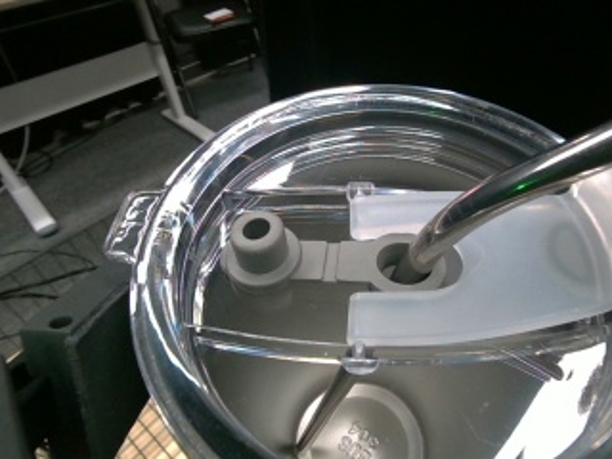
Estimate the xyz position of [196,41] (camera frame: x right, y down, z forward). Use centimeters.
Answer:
(-53.2, -92.2, 208.2)

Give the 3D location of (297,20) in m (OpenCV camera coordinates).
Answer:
(-0.023, -0.636, 1.264)

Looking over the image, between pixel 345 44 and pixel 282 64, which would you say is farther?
pixel 282 64

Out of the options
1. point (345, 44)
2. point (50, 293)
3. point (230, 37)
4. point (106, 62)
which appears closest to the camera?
point (345, 44)

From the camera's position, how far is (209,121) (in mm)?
2047

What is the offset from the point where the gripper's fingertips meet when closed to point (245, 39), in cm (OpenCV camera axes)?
(-34.9, -106.5, 222.8)

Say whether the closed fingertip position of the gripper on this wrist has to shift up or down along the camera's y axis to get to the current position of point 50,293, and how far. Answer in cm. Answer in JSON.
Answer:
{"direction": "down", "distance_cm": 19.2}

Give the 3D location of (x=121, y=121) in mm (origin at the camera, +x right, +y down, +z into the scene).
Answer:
(-931, -550, 2201)

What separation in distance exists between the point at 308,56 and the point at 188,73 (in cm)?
127.7

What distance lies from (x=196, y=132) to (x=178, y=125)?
16.4 centimetres

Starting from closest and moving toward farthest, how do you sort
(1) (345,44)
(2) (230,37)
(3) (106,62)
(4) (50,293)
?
(1) (345,44)
(4) (50,293)
(3) (106,62)
(2) (230,37)

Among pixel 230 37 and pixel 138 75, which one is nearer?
pixel 138 75

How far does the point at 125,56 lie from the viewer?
1923 millimetres

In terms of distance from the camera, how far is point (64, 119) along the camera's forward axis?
208.5 cm

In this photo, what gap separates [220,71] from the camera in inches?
95.65

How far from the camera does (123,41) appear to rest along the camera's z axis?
1944 mm

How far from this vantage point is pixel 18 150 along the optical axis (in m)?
1.898

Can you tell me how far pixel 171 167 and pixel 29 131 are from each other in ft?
2.238

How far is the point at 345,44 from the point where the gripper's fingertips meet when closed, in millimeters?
1124

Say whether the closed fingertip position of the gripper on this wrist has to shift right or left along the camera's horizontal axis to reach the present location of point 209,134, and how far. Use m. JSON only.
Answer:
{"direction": "left", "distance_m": 0.448}

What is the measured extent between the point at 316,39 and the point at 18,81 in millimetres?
1337

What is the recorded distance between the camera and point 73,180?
1841 mm

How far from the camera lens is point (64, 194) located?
1768mm

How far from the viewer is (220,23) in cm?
207.3

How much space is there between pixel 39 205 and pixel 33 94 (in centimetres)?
48.4

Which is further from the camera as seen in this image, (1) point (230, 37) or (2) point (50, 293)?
(1) point (230, 37)

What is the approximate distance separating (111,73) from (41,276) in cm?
97.6
